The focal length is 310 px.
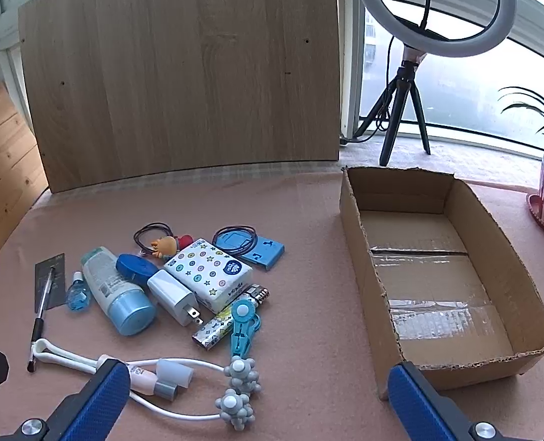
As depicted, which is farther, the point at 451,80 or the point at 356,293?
the point at 451,80

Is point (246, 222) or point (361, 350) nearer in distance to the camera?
point (361, 350)

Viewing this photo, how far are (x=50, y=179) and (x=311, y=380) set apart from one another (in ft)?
1.886

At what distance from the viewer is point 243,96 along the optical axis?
1.502ft

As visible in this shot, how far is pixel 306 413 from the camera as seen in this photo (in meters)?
0.199

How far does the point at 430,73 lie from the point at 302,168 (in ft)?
1.316

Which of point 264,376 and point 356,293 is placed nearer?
point 264,376

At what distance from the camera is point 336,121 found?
1.586 ft

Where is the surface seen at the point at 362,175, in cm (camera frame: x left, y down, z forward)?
(-11.0, -5.8, 36.5)

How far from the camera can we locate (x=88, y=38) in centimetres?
37.9

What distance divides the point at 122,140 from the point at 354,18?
454 mm

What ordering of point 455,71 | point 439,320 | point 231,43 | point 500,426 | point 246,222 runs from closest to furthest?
point 500,426, point 439,320, point 246,222, point 231,43, point 455,71

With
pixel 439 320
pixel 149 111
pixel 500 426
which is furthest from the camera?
pixel 149 111

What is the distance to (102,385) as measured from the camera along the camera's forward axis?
0.076 metres

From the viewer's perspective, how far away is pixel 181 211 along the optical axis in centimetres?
40.9

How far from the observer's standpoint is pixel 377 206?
38.5 centimetres

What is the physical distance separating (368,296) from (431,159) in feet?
1.368

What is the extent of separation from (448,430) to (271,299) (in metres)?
0.238

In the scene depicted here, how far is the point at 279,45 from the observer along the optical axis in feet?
1.387

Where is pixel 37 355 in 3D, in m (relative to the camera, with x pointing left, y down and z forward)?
(0.234, 0.124, 0.217)

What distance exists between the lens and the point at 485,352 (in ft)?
0.722

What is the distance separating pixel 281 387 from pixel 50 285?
0.303m

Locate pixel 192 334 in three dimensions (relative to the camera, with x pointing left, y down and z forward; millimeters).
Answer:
(72, 102, 258)
